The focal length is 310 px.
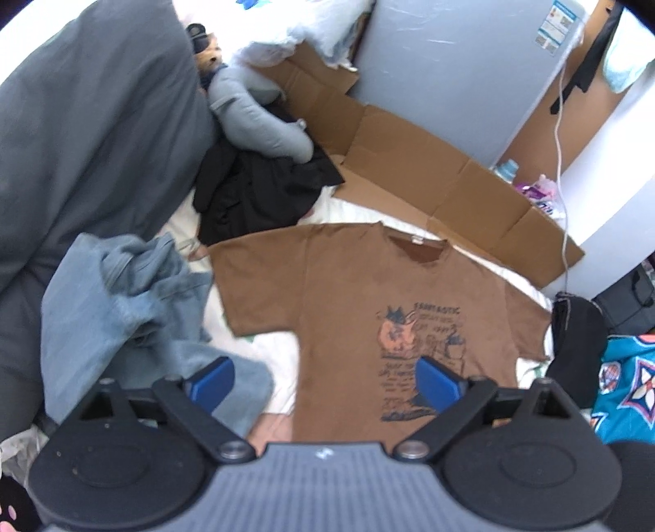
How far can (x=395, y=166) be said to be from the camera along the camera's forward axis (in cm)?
79.6

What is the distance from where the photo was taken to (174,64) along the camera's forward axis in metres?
0.39

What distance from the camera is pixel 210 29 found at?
495mm

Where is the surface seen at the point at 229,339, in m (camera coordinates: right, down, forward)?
(-0.165, 0.097, 0.495)

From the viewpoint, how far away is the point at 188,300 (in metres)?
0.46

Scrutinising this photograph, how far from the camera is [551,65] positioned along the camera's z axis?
429 millimetres

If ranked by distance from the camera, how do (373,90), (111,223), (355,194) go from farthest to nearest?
(355,194), (373,90), (111,223)

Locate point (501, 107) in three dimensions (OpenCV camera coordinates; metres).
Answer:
(0.421, -0.424, 0.581)

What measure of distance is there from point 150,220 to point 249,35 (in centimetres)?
47.9

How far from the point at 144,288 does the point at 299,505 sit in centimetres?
40.8

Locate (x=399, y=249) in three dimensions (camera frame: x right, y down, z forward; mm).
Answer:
(162, -75, 701)

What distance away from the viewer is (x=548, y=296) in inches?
32.47

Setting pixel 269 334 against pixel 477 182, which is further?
pixel 477 182

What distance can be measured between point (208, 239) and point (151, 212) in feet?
0.41

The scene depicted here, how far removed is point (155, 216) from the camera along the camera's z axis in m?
0.50

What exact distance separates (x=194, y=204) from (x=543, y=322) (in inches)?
36.45

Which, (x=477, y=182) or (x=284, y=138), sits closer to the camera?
(x=284, y=138)

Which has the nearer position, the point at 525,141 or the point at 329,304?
the point at 329,304

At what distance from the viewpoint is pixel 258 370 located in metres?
0.46

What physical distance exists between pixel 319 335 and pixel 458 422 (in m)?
0.47

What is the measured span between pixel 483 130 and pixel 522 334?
1.749 feet

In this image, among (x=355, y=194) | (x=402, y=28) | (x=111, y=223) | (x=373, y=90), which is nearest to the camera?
(x=111, y=223)

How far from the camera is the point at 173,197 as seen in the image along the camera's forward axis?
0.52 m
